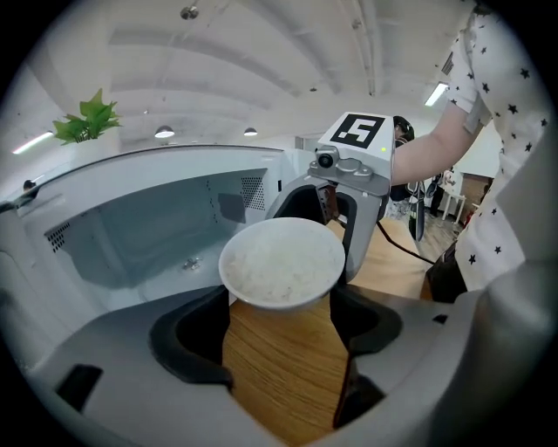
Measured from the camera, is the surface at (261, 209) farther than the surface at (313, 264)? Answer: yes
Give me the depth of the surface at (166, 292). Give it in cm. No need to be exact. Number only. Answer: 18
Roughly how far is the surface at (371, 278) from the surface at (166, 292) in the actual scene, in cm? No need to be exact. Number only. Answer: 43
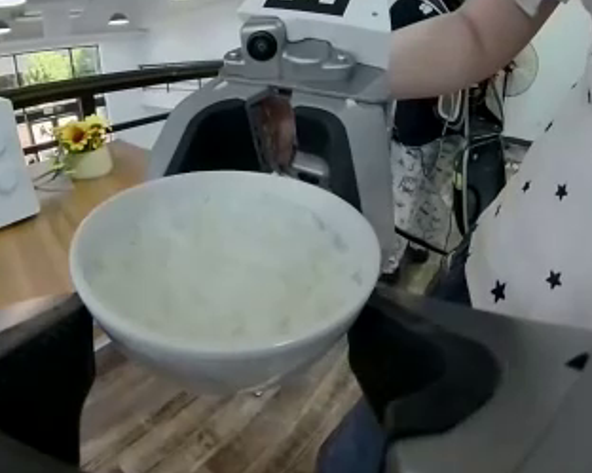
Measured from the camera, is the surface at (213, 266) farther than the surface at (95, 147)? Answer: no
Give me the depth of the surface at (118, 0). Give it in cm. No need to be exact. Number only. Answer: 376
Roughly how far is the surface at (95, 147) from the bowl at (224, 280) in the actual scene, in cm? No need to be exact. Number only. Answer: 71
